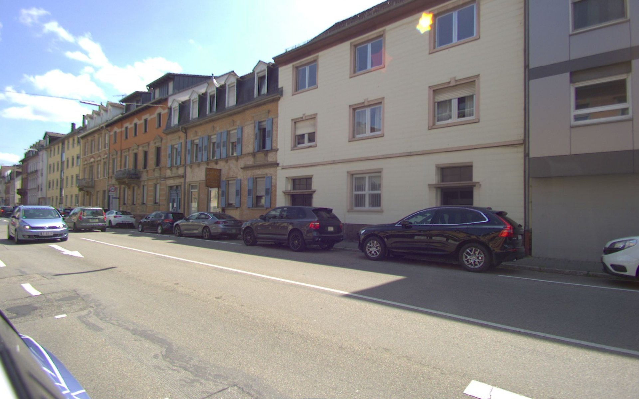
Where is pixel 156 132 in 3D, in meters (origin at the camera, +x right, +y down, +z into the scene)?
(-14.32, -5.80, 30.08)

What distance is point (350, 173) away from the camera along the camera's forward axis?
51.3 feet

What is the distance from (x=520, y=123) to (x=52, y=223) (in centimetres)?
1934

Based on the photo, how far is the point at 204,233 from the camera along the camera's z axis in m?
17.0

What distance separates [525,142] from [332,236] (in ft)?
23.5

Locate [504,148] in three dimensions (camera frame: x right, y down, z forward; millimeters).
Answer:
(6515, -1671, 11420)

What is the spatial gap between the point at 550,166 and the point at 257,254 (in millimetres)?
9743

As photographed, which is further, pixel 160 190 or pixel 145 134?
pixel 145 134

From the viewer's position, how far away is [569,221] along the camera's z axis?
33.5ft

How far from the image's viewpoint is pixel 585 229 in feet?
32.6

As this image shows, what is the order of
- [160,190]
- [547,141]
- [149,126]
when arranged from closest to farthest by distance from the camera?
[547,141], [160,190], [149,126]

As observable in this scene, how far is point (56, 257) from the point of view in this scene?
10.4 meters

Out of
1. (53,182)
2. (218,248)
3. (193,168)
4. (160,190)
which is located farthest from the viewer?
(53,182)

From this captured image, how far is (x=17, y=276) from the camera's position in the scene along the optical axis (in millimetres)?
7251

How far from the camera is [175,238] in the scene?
60.5 feet

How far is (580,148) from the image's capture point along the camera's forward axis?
974cm

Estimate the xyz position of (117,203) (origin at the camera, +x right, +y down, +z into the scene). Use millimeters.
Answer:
(-22687, 574, 38315)

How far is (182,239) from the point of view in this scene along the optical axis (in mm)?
18034

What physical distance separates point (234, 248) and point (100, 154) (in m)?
36.1

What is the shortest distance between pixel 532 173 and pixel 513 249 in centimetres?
439

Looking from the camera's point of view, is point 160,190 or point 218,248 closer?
point 218,248

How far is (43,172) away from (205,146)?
53550mm

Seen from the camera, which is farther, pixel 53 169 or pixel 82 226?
pixel 53 169
